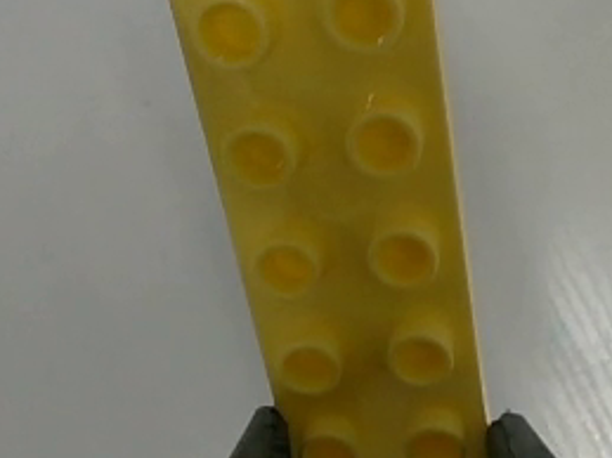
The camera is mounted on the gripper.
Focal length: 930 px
[request] Tell me the distance from the viewpoint to the spot at pixel (551, 312). Use a full sentence.
[reply] The camera sees the spot at pixel (551, 312) at a depth of 27.4 centimeters.
[request] I want to know how far the spot at pixel (83, 10) is from the camera. Use a full sentence.
[reply] The distance from the camera to the spot at pixel (83, 10) is 30.5 centimeters.
[request] Tell me which of the spot at pixel (83, 423) and the spot at pixel (251, 88) is more distant from the lens. Use a full sentence.
[reply] Of the spot at pixel (83, 423) and the spot at pixel (251, 88), the more remote from the camera is the spot at pixel (83, 423).
[request] I need to know if the spot at pixel (350, 133) is closer than 15 centimeters to the camera. Yes or no?
[reply] Yes.
